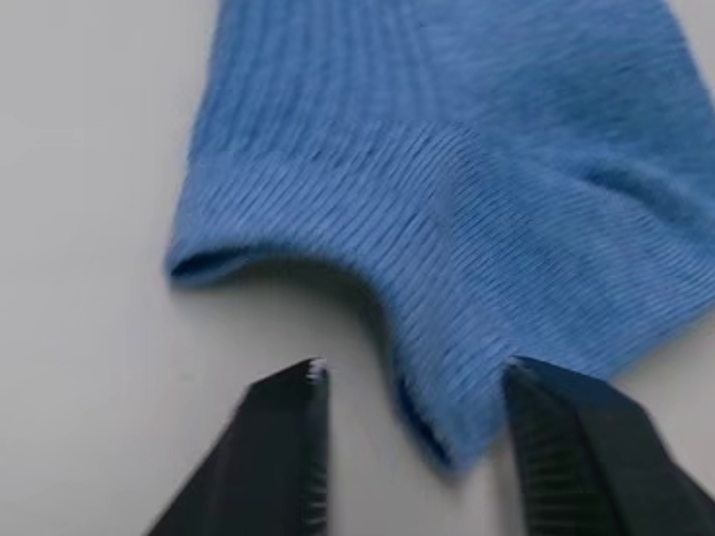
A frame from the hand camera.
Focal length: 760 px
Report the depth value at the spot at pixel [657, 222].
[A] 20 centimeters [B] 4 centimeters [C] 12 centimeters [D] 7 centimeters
[C]

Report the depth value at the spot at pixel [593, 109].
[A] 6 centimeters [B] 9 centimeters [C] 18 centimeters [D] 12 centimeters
[D]

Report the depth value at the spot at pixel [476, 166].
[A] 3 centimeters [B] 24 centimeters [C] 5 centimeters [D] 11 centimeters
[D]

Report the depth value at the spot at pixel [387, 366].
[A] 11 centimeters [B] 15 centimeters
[A]

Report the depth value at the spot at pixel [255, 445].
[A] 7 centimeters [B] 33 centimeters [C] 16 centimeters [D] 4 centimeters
[A]

